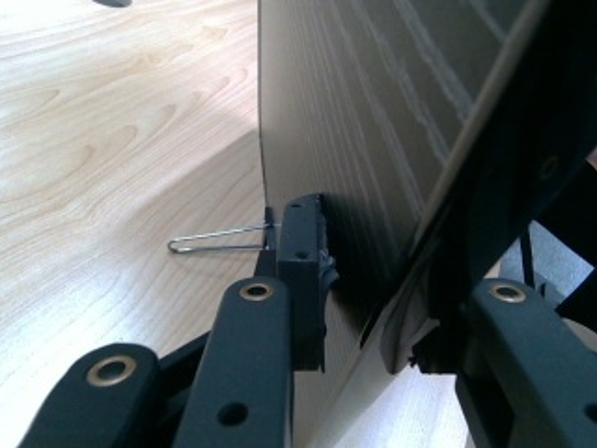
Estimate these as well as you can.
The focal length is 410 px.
How much distance lies between the surface at (13, 66) and the table at (60, 168), point to point?
A. 21.9 centimetres
B. 42.0 centimetres
C. 11.4 centimetres
C.
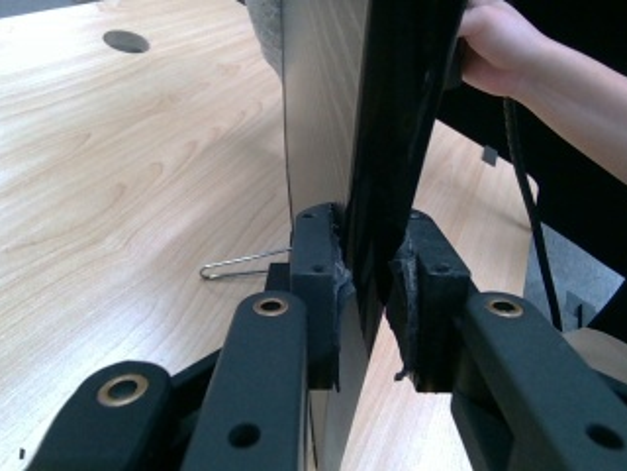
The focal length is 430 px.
How much distance lies between the surface at (104, 228) and the thin board at (392, 118), point to point?
A. 61.0 centimetres
B. 29.1 centimetres
C. 13.9 centimetres
B.
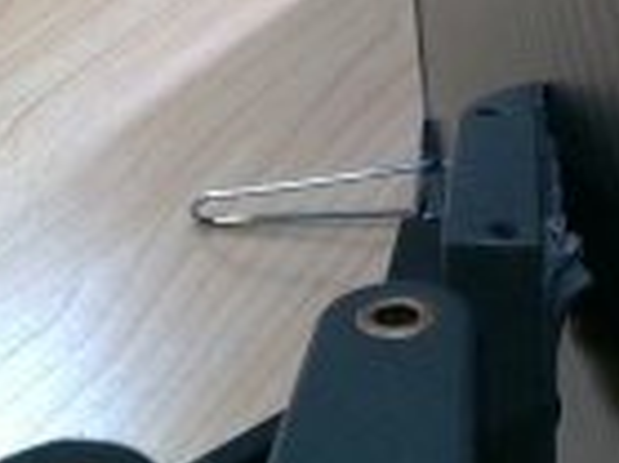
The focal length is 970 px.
How much distance lies between the surface at (287, 309) and the surface at (171, 296), point to point?
A. 6.5 centimetres
B. 26.5 centimetres
C. 13.1 centimetres
D. 3.2 centimetres
D.
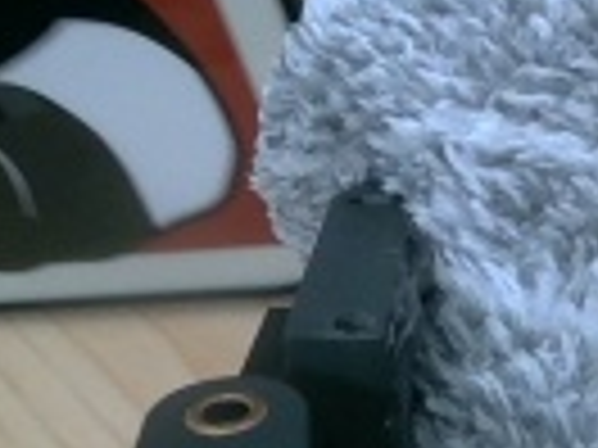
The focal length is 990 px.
How much distance lies between the surface at (554, 83) and the surface at (319, 119), point to point?
A. 1.2 centimetres
B. 2.4 centimetres
B.
